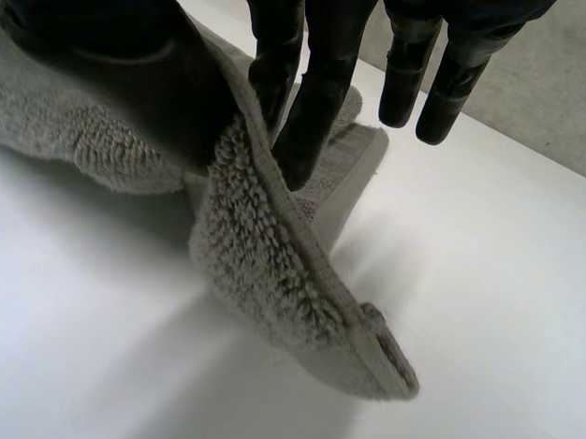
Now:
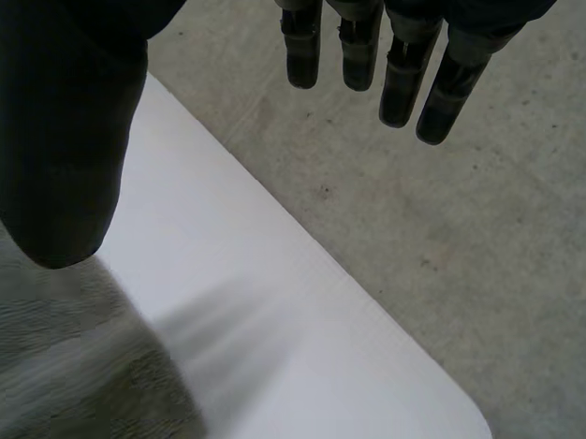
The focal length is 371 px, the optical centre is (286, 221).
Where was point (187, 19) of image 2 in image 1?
out of view
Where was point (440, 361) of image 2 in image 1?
out of view
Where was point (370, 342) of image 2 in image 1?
[551, 190]
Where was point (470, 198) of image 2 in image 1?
out of view
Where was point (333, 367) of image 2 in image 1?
[522, 212]
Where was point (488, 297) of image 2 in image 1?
out of view
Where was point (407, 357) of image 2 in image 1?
out of view
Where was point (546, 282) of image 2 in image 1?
out of view
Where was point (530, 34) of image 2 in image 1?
out of view
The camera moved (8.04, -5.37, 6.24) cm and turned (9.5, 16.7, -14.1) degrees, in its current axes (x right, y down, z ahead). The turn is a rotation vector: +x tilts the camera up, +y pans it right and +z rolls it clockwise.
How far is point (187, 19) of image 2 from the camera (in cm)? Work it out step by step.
Same point in image 1: out of view, so can't triangulate
Estimated depth ≈ 70.3 cm
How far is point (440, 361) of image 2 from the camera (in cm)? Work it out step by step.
Same point in image 1: out of view, so can't triangulate
Estimated depth ≈ 60.6 cm
